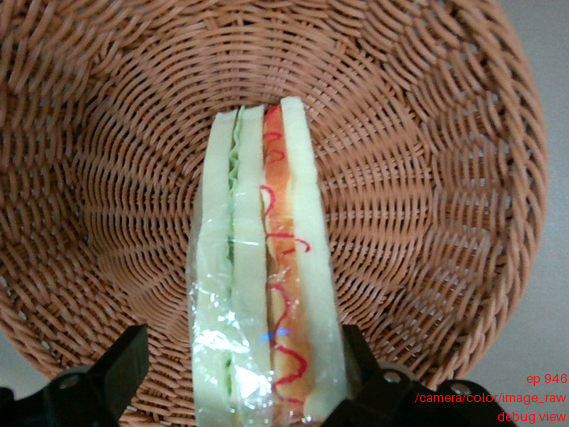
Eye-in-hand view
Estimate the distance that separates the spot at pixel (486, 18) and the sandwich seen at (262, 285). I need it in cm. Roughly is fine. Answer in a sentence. distance from the spot at pixel (486, 18) to the sandwich seen at (262, 285) is roughly 14 cm
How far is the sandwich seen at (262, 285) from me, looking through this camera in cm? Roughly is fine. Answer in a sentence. The sandwich seen at (262, 285) has a depth from the camera of 13 cm.
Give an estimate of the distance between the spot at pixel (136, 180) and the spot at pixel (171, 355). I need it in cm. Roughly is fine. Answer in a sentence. distance from the spot at pixel (136, 180) to the spot at pixel (171, 355) is roughly 12 cm
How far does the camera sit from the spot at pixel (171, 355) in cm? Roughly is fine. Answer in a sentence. From where the picture was taken, the spot at pixel (171, 355) is about 23 cm away.
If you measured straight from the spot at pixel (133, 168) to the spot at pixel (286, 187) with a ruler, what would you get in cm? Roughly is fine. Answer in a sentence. The straight-line distance between the spot at pixel (133, 168) and the spot at pixel (286, 187) is 11 cm.
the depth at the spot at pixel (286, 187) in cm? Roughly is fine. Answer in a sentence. The spot at pixel (286, 187) has a depth from the camera of 14 cm.
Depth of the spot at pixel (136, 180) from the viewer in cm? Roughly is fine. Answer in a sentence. The spot at pixel (136, 180) is at a depth of 21 cm.
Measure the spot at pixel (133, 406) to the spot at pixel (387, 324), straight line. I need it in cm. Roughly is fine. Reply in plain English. Straight-line distance, the spot at pixel (133, 406) to the spot at pixel (387, 324): 16 cm.
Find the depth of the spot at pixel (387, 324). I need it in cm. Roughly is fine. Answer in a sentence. In this image, the depth of the spot at pixel (387, 324) is roughly 22 cm.
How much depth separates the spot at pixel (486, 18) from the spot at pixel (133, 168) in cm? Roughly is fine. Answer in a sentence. The range offset of the spot at pixel (133, 168) beyond the spot at pixel (486, 18) is 6 cm.
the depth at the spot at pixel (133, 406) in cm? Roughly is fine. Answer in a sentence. The depth of the spot at pixel (133, 406) is 21 cm.
